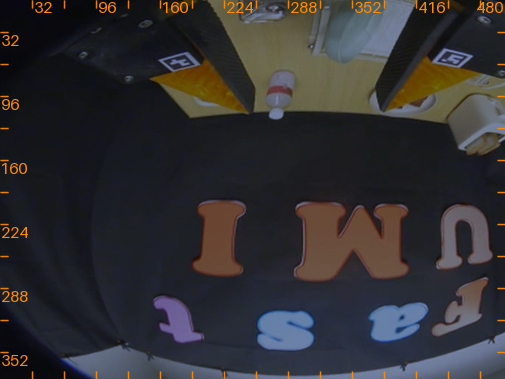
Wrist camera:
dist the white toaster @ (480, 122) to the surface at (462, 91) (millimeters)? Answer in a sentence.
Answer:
Between the white toaster @ (480, 122) and the surface at (462, 91), the distance is 113 mm.
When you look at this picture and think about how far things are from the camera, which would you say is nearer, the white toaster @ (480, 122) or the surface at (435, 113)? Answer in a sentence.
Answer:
Between the white toaster @ (480, 122) and the surface at (435, 113), the one that comes first in depth is the white toaster @ (480, 122).
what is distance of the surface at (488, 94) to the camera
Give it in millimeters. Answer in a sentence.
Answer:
Looking through the camera, the surface at (488, 94) is about 225 mm away.
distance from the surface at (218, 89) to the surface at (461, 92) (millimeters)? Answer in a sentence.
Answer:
The real-world distance between the surface at (218, 89) and the surface at (461, 92) is approximately 638 mm.
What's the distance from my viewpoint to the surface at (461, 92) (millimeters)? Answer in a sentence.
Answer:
By my estimate, the surface at (461, 92) is 294 mm from the camera.
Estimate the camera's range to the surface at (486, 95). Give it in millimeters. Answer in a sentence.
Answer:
The surface at (486, 95) appears at a camera distance of 228 mm.
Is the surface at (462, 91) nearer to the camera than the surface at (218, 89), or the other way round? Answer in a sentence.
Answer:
Of the surface at (462, 91) and the surface at (218, 89), the one nearer the lens is the surface at (218, 89).
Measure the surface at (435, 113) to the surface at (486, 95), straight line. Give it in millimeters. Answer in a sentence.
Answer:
Taking depth into account, the surface at (435, 113) and the surface at (486, 95) are 208 mm apart.
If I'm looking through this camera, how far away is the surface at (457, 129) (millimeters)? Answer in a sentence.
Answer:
The camera's distance to the surface at (457, 129) comes out to 351 mm.
